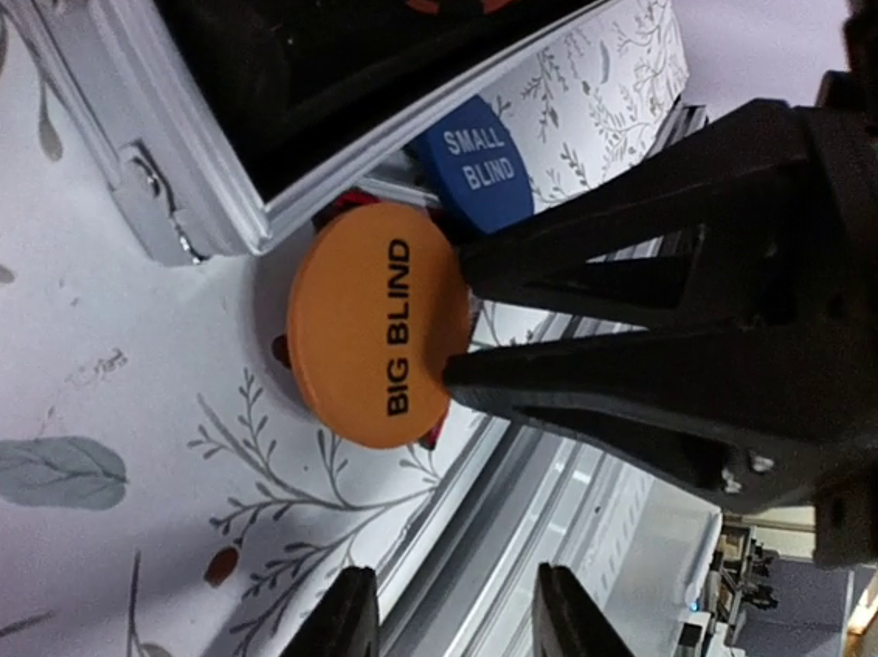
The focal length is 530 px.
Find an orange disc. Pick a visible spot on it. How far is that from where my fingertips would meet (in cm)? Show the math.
Where the fingertips would meet: pixel (457, 587), depth ~ 9.4 cm
Orange disc: pixel (377, 315), depth ~ 10.0 cm
Forward = object depth - fingertip depth = 10.0 - 9.4 = 0.6 cm
Right of the fingertips ~ -1.5 cm
Down from the fingertips ~ -5.3 cm
Distance = sqrt(forward**2 + right**2 + down**2) = sqrt(0.6**2 + (-1.5)**2 + (-5.3)**2) = 5.5 cm
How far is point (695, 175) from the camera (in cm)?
8.9
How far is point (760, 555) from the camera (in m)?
2.826
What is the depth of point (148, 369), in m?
0.075
